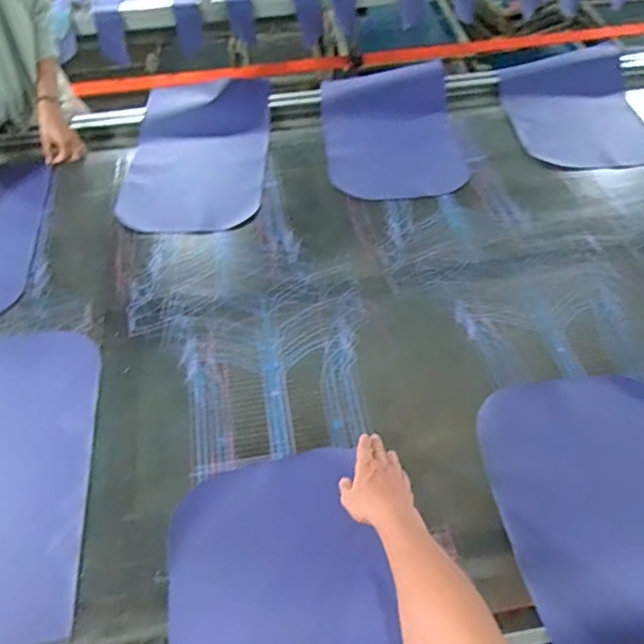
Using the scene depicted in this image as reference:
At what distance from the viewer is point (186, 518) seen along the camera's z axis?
0.771 m

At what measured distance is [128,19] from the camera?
2.163 metres

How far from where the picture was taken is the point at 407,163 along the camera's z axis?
131.6cm

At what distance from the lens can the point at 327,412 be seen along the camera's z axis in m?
0.884

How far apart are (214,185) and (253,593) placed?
907 mm

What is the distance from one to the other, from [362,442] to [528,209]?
0.702m

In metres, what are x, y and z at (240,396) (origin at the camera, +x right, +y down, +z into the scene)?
(-0.137, 0.126, 0.905)

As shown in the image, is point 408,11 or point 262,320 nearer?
point 262,320

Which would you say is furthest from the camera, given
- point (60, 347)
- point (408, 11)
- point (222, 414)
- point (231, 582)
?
point (408, 11)

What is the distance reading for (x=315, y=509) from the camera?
0.760 metres

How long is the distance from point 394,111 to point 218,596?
1265 millimetres

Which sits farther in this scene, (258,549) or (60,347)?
(60,347)

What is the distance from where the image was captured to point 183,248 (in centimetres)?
115.1

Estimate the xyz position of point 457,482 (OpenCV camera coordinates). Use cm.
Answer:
(20.8, 24.6, 82.7)

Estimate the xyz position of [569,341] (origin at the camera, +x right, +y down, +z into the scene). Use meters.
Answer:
(0.441, 0.034, 0.966)

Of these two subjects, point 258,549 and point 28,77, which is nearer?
point 258,549

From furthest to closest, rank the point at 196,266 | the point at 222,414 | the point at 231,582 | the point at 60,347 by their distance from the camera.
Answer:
the point at 196,266, the point at 60,347, the point at 222,414, the point at 231,582

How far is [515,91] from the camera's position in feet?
5.000

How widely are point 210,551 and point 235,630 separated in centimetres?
11.0

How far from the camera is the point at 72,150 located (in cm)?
135.1

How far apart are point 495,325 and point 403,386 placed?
0.716 ft

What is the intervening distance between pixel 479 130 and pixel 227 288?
828 millimetres

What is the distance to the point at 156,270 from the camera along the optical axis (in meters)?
1.105
